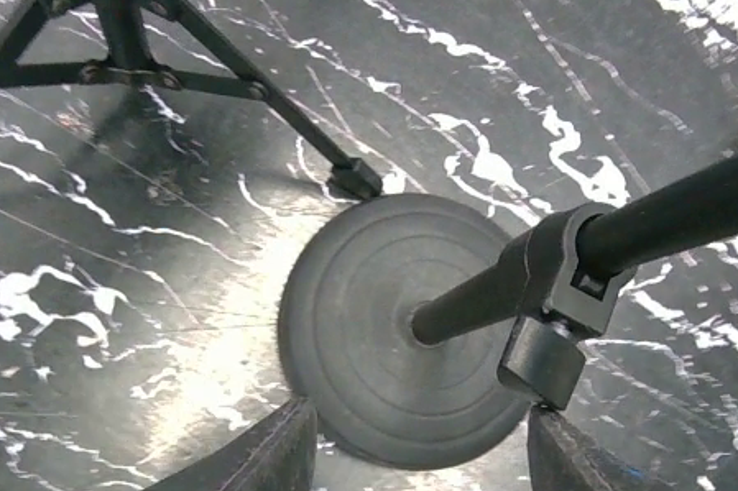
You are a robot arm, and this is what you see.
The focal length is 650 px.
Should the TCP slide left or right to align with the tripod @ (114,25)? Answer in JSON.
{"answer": "left"}
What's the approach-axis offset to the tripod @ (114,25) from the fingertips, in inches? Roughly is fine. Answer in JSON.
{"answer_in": 5}
